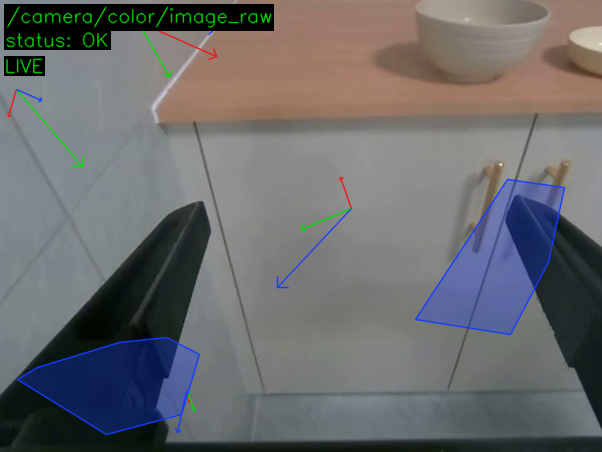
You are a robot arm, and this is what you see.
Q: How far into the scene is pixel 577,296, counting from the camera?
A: 0.088 metres
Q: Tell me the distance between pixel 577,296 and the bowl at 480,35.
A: 0.377 metres
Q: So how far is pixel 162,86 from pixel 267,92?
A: 0.106 metres
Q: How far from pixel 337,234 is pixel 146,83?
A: 0.285 metres
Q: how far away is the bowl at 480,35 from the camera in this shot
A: 0.387 metres
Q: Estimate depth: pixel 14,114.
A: 0.240 metres
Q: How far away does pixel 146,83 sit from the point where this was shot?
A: 0.389 metres
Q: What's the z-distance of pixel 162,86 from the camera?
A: 0.426 metres
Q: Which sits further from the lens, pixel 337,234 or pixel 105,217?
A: pixel 337,234
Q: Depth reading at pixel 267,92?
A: 0.434 metres
